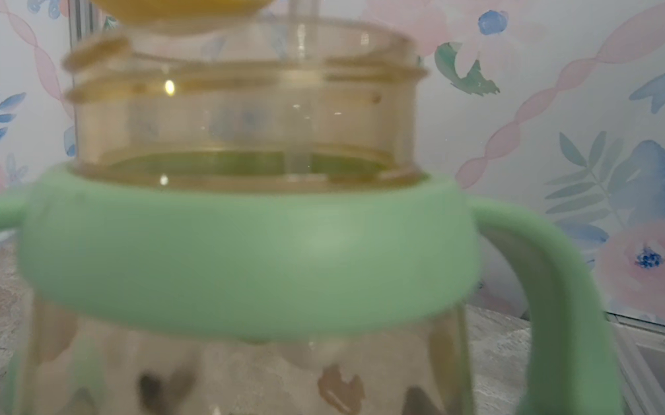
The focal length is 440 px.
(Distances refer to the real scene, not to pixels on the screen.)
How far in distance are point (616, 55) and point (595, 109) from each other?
0.057m

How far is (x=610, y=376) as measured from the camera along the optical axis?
84 mm

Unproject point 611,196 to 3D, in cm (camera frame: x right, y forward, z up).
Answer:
(31.6, 59.7, 1.7)

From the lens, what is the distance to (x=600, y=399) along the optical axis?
3.31 inches

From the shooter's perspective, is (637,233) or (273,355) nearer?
(273,355)

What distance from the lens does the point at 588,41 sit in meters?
0.540

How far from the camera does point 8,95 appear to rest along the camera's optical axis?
553 millimetres

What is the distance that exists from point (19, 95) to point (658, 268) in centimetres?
86.3

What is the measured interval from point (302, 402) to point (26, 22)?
0.726 meters

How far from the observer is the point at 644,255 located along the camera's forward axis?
613 millimetres

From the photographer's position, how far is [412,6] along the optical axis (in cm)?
55.9

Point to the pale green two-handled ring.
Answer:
[244, 258]

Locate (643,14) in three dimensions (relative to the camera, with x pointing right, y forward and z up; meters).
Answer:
(0.318, 0.521, 0.194)

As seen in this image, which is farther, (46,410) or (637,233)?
(637,233)

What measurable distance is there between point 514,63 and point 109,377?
591 millimetres

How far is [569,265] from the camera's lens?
0.078 m

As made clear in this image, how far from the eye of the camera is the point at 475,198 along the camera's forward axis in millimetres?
72
